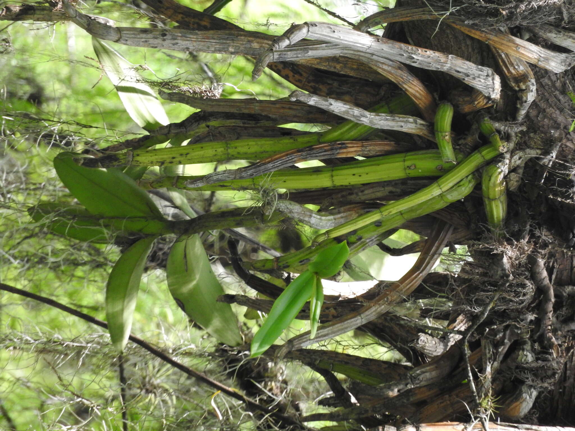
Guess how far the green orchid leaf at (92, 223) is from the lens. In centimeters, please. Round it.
Approximately 63 centimeters.
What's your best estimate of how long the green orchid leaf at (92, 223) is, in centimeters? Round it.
Approximately 15 centimeters.
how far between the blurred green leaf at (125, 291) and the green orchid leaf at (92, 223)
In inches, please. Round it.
Approximately 3 inches.
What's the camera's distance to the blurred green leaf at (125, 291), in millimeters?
Approximately 601 millimeters.
